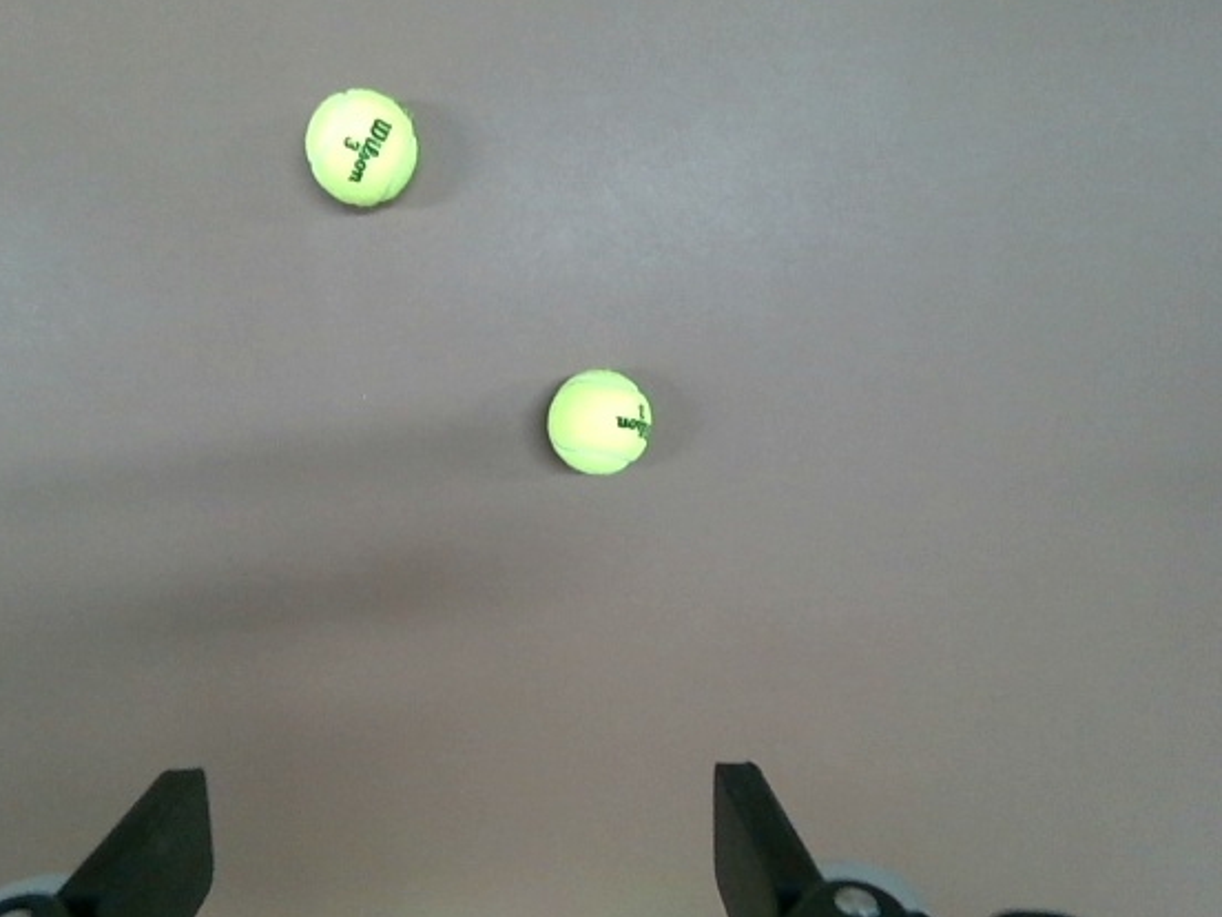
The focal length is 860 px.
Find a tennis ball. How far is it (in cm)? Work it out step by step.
Position in the image: (364, 149)
Endpoints: (343, 91), (380, 202)
Size in the image = √((380 − 343)² + (202 − 91)²) = 117 px
Real size ≈ 6.7 cm
Depth = focal length × real size / size in the image = 860 × 6.7 / 117 = 49.2 cm
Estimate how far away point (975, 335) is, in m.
0.59
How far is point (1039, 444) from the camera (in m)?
0.60
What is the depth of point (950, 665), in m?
0.64
